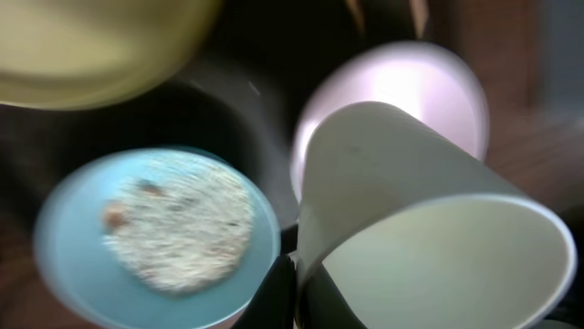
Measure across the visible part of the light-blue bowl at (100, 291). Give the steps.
Physical size ~ 15.9 cm
Edge pixels: (35, 238), (279, 238)
Size in the image = 279 - 35 = 244 px
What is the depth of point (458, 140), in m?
0.23
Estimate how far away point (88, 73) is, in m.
0.16
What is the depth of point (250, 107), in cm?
18.8
